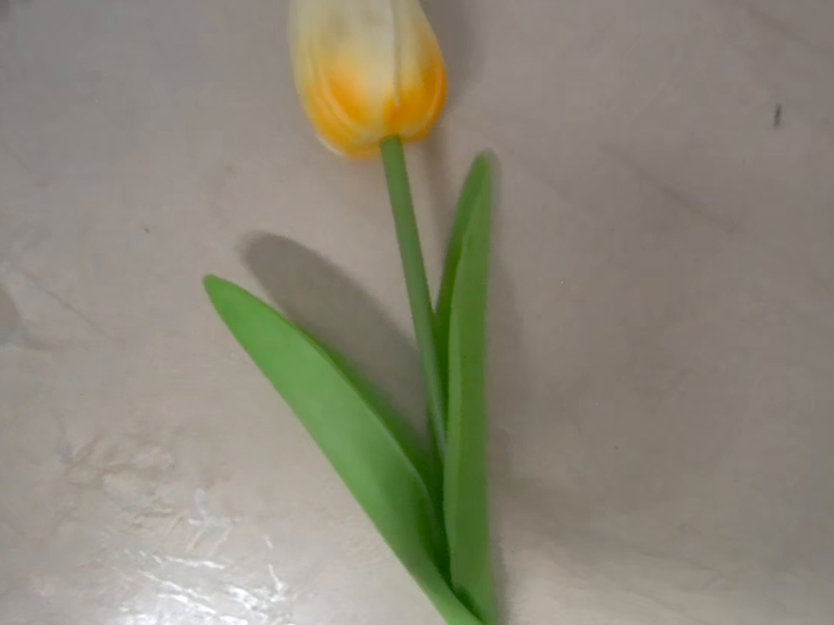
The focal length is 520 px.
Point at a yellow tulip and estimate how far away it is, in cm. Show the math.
Position in the image: (364, 44)
Edges: (291, 55), (427, 22)
Size in pixels = sqrt((427 - 291)**2 + (55 - 22)**2) = 140 px
Real size ~ 2.9 cm
Distance from the camera = focal length * real size / size in pixels = 520 * 2.9 / 140 = 10.8 cm
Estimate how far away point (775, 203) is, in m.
0.127
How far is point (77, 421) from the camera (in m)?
0.141
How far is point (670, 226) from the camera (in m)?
0.129
